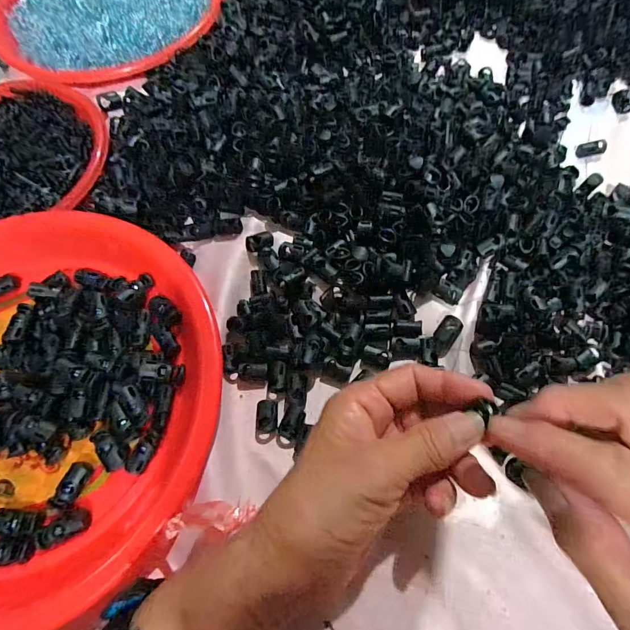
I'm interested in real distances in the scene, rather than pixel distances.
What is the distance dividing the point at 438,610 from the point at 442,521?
0.044m

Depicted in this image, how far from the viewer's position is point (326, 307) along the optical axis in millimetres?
267

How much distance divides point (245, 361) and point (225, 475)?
72mm

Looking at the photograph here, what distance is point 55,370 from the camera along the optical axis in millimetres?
251

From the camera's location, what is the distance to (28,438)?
24.5 centimetres

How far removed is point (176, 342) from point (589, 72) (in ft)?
1.407

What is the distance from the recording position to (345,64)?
13.32 inches

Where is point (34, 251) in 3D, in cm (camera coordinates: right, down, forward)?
(-21.0, -4.9, 29.1)

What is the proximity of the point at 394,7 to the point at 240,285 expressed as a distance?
30.8cm

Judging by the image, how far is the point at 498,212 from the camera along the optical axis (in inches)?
10.43

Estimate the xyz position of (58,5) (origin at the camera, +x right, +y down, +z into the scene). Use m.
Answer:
(-0.247, -0.300, 0.367)

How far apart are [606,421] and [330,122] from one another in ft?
0.887

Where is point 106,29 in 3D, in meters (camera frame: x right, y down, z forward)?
(-0.194, -0.268, 0.353)

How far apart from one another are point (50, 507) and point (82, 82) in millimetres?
336

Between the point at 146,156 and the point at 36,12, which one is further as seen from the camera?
the point at 36,12

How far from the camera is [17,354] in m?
0.254

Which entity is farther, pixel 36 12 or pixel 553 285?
pixel 36 12

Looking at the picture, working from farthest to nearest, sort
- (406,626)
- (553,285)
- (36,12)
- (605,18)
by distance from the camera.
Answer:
(36,12), (605,18), (553,285), (406,626)

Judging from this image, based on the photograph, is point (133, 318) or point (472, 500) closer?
point (472, 500)

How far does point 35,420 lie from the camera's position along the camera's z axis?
0.797 ft

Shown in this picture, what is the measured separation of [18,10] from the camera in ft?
1.241

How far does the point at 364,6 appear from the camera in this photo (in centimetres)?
33.6

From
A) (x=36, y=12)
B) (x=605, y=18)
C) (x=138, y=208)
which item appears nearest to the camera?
(x=138, y=208)
